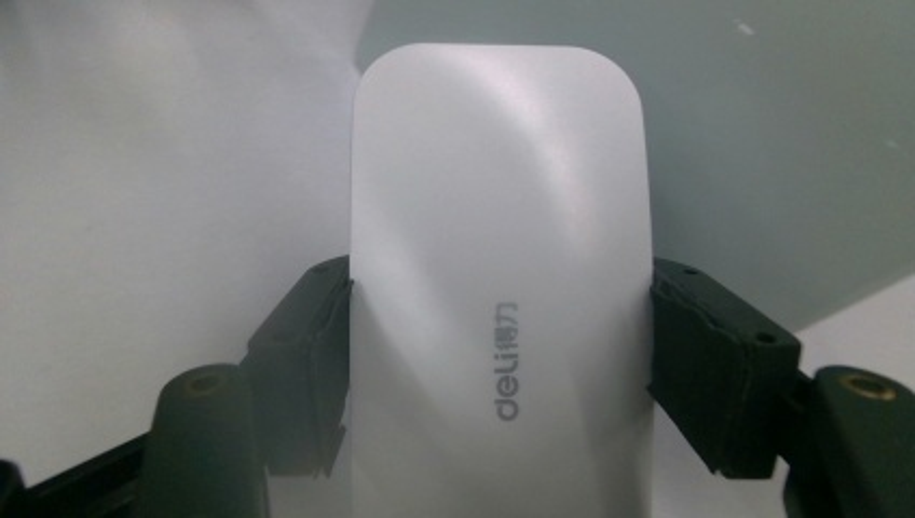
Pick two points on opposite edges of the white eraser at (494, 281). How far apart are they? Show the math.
Physical span ≈ 5.0 cm
Endpoints: (357, 281), (648, 281)
Span in the image = 648 − 357 = 291 px
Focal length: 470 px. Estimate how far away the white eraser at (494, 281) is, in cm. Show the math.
Distance = focal length × physical span ÷ span in the image = 470 × 5.0 ÷ 291 = 8.1 cm
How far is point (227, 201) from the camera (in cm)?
19.3
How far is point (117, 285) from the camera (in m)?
0.170
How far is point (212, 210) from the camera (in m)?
0.190
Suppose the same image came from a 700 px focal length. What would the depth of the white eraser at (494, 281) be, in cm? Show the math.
Distance = focal length × physical span ÷ span in the image = 700 × 5.0 ÷ 291 = 12.0 cm
